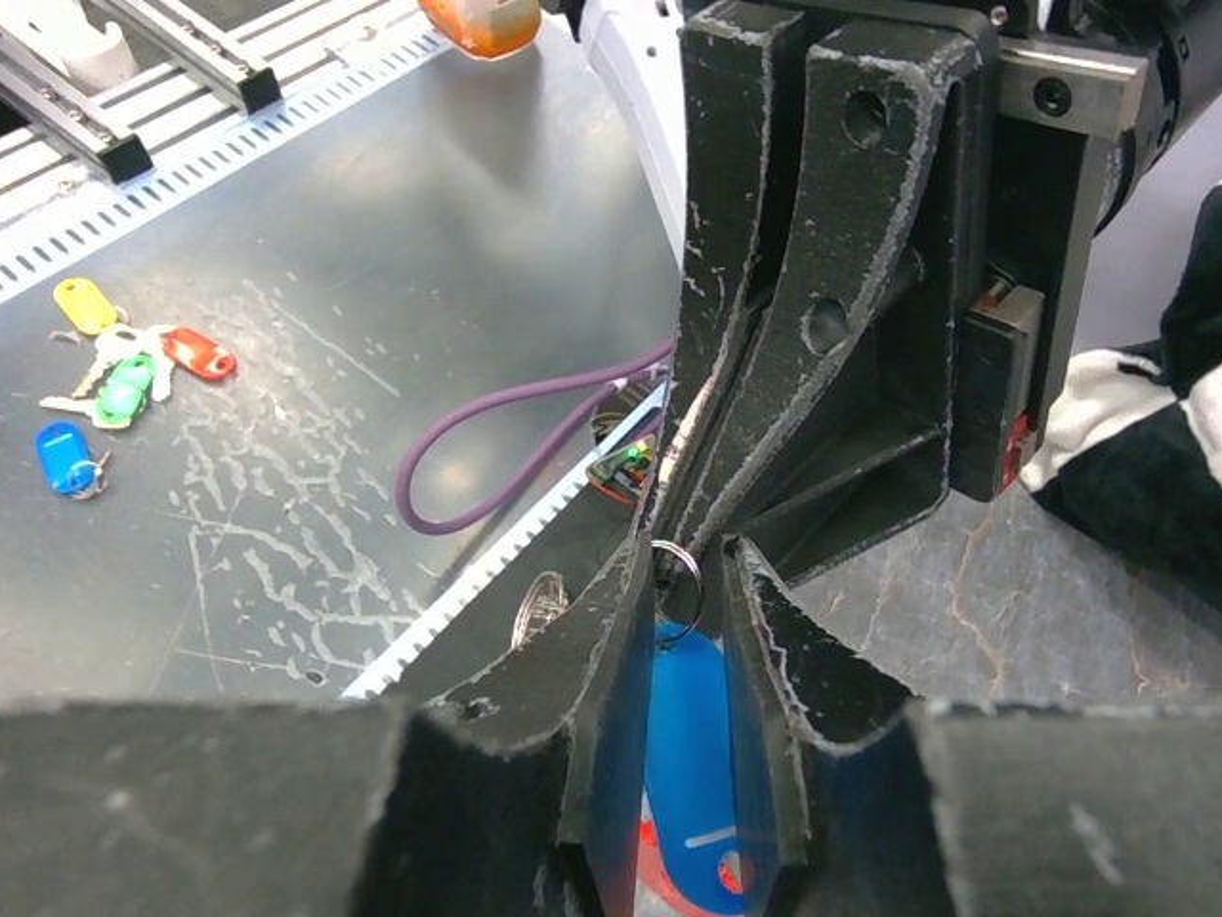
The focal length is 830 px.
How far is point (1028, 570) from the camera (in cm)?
52.1
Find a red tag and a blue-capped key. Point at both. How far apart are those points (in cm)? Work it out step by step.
Red tag: pixel (195, 352), depth ≈ 50.1 cm
Blue-capped key: pixel (71, 469), depth ≈ 45.3 cm
Difference in the image plane ≈ 8.1 cm
Depth difference = 50.1 − 45.3 = 4.8 cm
Distance = √(difference in the image plane² + depth difference²) = √(8.1² + 4.8²) = 9.4 cm
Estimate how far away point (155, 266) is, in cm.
53.0
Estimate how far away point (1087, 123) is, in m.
0.118
